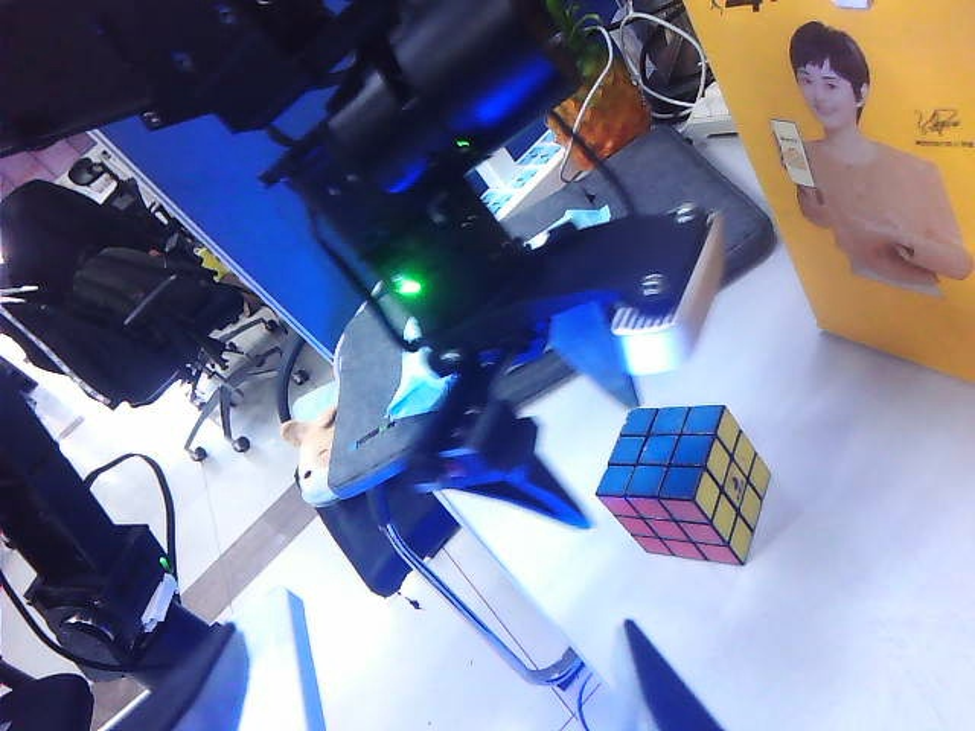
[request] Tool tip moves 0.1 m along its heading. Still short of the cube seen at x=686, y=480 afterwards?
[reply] Yes
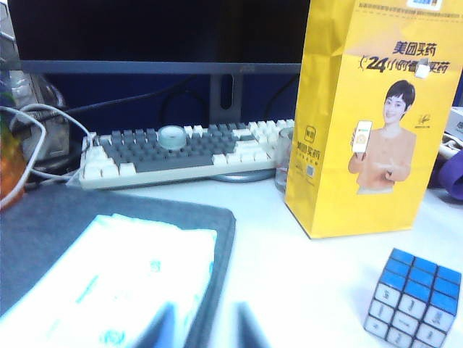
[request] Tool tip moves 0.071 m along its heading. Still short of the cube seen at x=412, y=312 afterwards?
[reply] Yes
